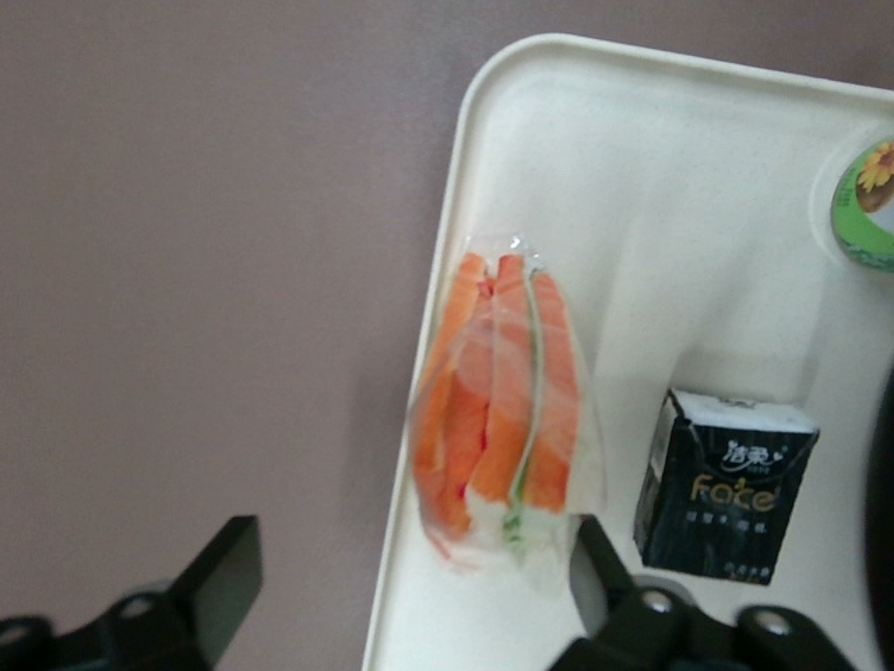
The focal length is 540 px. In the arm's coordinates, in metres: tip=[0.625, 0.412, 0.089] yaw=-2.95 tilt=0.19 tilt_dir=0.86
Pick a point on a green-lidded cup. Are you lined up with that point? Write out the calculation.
Green-lidded cup: pixel (869, 204)
Spot straight below the gripper: (421, 516)
Gap right in the image ≈ 0.147 m
Gap up in the image ≈ 0.085 m
Image right, in the arm's axes = (cos(yaw), sin(yaw)) = (cos(-2.95), sin(-2.95)) = (-0.982, -0.190)
Image up, in the arm's axes = (-sin(yaw), cos(yaw)) = (0.190, -0.982)
Move = gap right × image right + gap up × image up = 0.147 × (-0.982, -0.190) + 0.085 × (0.190, -0.982) = (-0.128, -0.111) m
Target = tip + move = (0.625, 0.412) + (-0.128, -0.111) = (0.497, 0.301) m
Distance to move = √((-0.128)² + (-0.111)²) = 0.169 m
Lined up (within 0.02 m)? 0.169 ≥ 0.02, so no
